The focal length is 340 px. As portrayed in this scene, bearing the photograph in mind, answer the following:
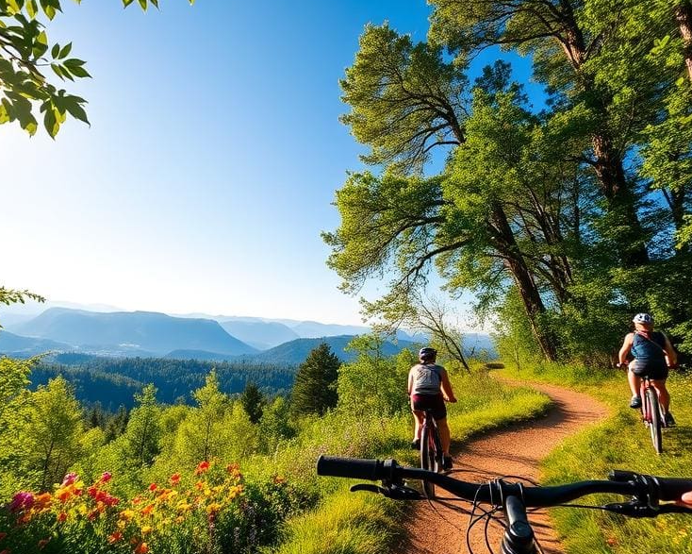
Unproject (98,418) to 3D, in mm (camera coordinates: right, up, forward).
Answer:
(-51063, -29262, 63295)

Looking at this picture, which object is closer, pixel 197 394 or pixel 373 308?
pixel 373 308

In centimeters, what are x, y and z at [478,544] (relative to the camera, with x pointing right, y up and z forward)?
(192, -395, 482)

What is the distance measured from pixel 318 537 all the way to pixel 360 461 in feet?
10.1

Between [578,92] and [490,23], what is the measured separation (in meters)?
5.52

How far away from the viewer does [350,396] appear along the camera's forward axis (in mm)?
23886

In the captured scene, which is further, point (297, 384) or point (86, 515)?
point (297, 384)

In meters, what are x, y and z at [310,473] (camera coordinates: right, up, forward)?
(-0.70, -3.71, 6.00)

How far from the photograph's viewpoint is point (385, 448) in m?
7.75

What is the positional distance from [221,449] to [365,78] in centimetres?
3058

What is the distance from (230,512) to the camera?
4.50m

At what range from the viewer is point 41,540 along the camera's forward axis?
8.84 ft

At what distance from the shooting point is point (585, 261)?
13227 mm

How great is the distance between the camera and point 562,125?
12.3 m

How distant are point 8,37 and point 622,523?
757 cm

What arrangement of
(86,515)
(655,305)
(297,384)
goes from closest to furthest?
(86,515) → (655,305) → (297,384)

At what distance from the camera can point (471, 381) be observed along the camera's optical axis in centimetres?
1550

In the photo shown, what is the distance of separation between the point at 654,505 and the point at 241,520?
4.67 metres

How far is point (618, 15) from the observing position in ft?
34.6

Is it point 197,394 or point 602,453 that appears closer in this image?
point 602,453

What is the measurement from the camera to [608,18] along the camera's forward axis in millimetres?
10203

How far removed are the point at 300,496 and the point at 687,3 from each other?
12.4 m

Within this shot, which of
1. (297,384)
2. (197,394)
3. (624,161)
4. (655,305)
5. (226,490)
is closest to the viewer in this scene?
(226,490)
